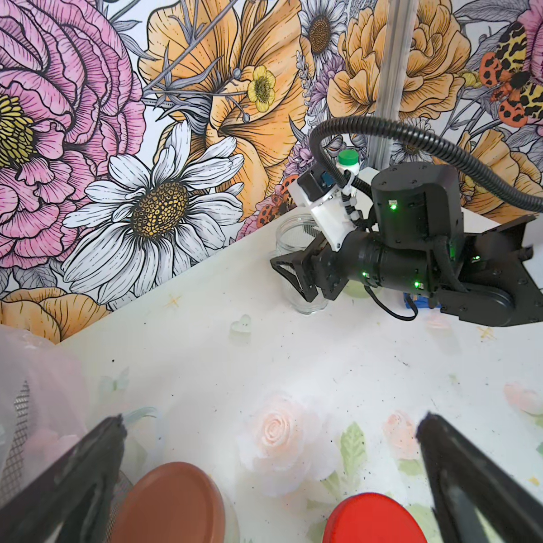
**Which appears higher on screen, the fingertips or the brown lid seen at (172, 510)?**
The fingertips.

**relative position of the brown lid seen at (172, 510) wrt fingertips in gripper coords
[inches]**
3.1 inches left, 6.9 inches down and 2.6 inches forward.

